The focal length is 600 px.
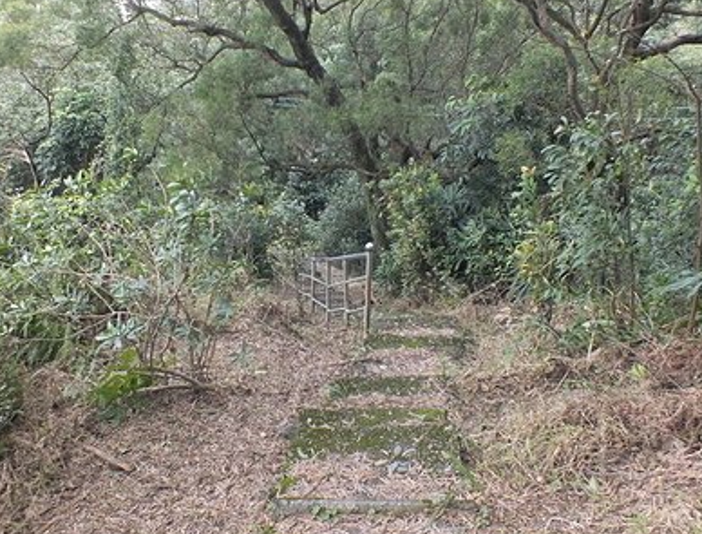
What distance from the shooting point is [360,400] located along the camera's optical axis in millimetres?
3163

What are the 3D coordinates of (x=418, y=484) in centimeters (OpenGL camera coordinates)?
(25, -81, -229)

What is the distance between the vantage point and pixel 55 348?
2921 millimetres

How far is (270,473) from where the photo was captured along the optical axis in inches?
98.9

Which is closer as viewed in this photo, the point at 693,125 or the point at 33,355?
the point at 33,355

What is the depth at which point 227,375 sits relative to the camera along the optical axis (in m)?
3.46

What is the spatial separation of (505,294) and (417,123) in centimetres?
213

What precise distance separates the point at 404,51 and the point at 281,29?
1.45m

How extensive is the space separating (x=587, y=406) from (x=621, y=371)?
469 millimetres

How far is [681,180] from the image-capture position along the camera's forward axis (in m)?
3.63

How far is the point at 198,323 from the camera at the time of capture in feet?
10.2

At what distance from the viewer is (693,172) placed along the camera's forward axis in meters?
3.40

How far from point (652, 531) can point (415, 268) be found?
478 centimetres

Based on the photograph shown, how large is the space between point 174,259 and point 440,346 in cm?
192

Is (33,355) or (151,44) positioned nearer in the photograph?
(33,355)

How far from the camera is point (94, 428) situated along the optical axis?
8.99 ft

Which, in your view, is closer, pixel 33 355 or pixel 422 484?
pixel 422 484

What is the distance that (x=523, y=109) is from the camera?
19.7 ft

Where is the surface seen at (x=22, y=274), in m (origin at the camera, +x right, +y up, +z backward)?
(-1.53, -0.03, -2.76)

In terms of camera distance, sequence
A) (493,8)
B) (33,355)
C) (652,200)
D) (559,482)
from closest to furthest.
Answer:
(559,482) → (33,355) → (652,200) → (493,8)

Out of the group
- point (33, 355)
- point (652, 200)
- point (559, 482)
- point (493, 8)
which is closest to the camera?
point (559, 482)

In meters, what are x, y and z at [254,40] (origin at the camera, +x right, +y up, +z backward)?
(-1.09, 2.54, -6.62)

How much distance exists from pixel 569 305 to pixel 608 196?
2.16 ft
